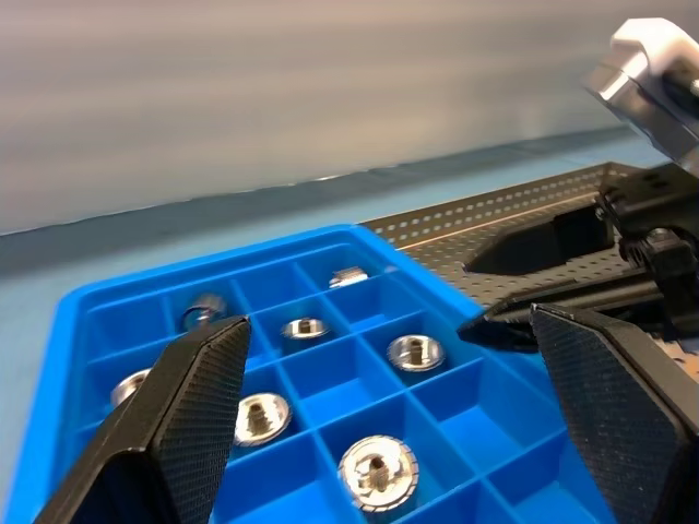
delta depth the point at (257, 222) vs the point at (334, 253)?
0.161 m
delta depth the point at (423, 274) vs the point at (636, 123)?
0.139 m
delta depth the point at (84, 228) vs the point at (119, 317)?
0.223 m
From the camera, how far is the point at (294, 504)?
0.202 m
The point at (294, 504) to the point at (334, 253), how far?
0.201 m
